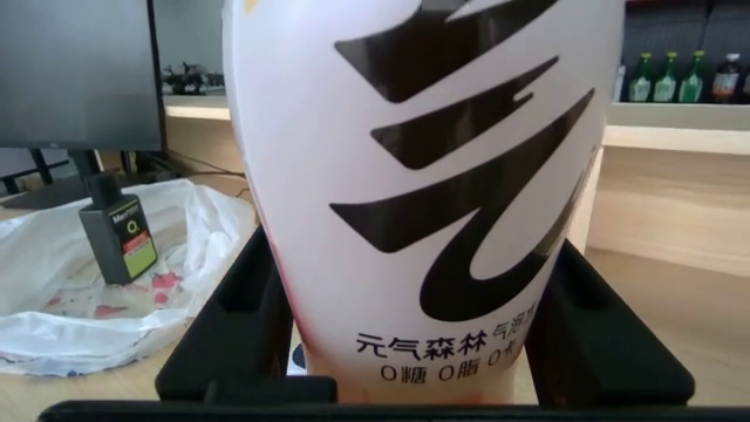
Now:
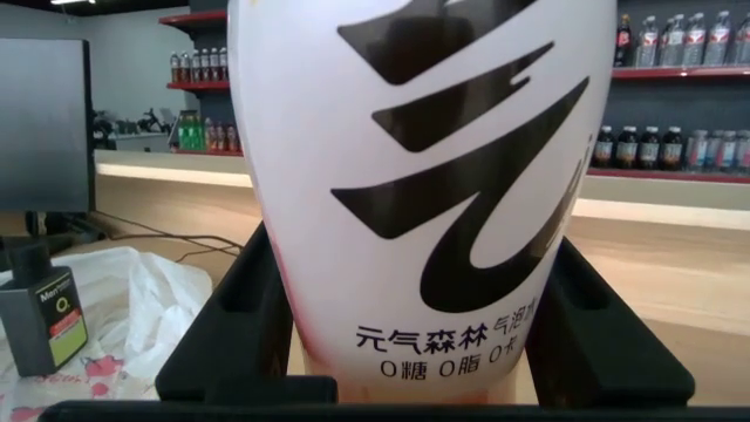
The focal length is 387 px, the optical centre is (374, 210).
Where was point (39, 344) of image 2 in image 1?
[115, 257]
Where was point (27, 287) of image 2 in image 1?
[101, 209]
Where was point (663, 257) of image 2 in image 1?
[749, 200]
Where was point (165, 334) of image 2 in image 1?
[211, 256]
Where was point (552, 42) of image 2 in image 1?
moved
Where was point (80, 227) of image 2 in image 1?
[161, 166]
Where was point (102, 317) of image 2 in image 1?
[169, 240]
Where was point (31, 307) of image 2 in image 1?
[105, 226]
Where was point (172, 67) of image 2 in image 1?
hidden
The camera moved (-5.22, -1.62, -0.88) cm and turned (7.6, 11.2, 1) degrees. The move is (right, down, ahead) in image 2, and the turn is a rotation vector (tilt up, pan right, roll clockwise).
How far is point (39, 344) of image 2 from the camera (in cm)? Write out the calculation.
Match in image 1: (115, 257)
Lens distortion: small
With the camera's turn undone = (115, 257) rotated by (-7.6, -11.2, -1) degrees = (-22, 330)
Shift in x = -22 - 39 = -61 px
Pixels from centre = -22 - 374 = -396 px
Depth = (focal length × move right - pixels from centre × move ahead) / shift = (387 × (-5.22) - (-396) × (-0.88)) / (-61) = (-2020.14 - 348.48) / (-61) = -2368.62 / (-61) = 38.8 cm
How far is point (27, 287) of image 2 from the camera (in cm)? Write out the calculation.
Match in image 1: (101, 209)
Lens distortion: small
With the camera's turn undone = (101, 209) rotated by (-7.6, -11.2, -1) degrees = (-36, 272)
Shift in x = -36 - 27 = -63 px
Pixels from centre = -36 - 374 = -410 px
Depth = (focal length × move right - pixels from centre × move ahead) / shift = (387 × (-5.22) - (-410) × (-0.88)) / (-63) = (-2020.14 - 360.8) / (-63) = -2380.94 / (-63) = 37.8 cm
